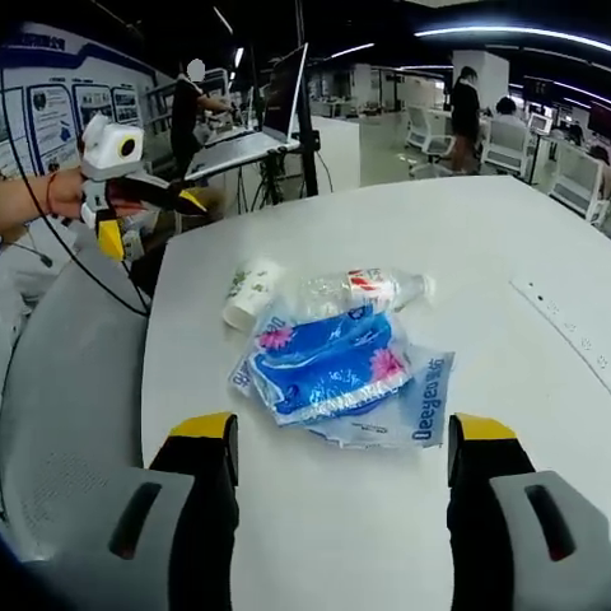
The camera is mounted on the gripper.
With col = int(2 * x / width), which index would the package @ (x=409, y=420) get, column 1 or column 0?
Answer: Column 1.
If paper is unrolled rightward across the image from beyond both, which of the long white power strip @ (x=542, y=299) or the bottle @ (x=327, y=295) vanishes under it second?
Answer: The long white power strip.
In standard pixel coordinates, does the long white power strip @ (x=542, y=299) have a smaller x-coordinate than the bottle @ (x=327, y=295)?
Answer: No.
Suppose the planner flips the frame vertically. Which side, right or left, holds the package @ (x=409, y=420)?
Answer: Right.
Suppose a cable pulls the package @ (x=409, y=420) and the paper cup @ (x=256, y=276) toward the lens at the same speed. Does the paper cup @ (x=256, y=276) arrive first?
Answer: No.
